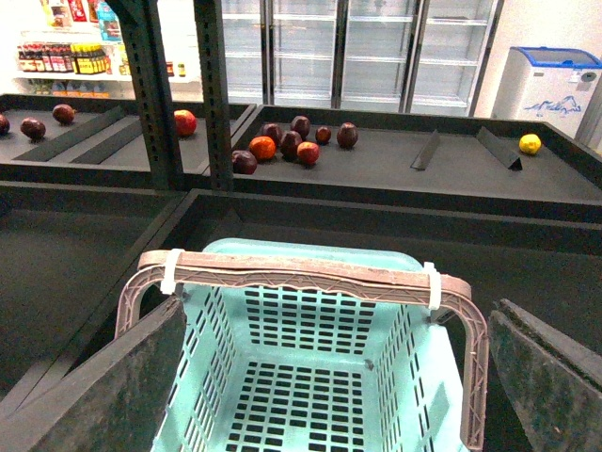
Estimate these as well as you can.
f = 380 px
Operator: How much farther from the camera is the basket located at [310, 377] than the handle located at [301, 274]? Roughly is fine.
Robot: 276 mm
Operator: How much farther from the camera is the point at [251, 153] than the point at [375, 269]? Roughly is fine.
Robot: 970 mm
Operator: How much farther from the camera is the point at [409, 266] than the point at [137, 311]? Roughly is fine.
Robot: 193 mm
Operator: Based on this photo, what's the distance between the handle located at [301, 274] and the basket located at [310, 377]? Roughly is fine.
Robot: 333 mm
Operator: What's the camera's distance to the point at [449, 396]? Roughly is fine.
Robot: 318 mm
